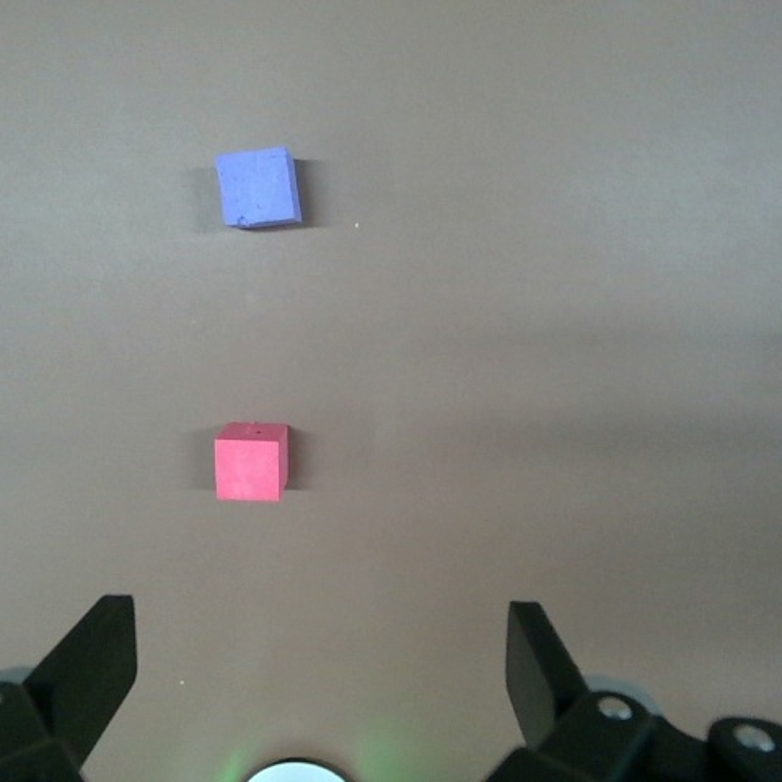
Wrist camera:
sideways move to the pinkish-red cube @ (250, 448): 0.093 metres to the left
forward TCP travel left to the pinkish-red cube @ (250, 448): 0.416 metres
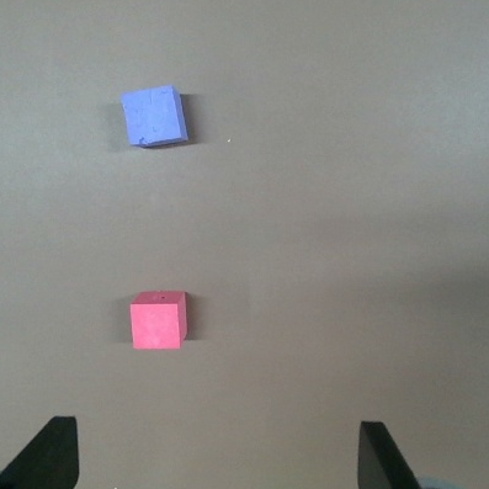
sideways move to the pinkish-red cube @ (159, 317): 0.101 metres to the left
forward TCP travel left to the pinkish-red cube @ (159, 317): 0.426 metres
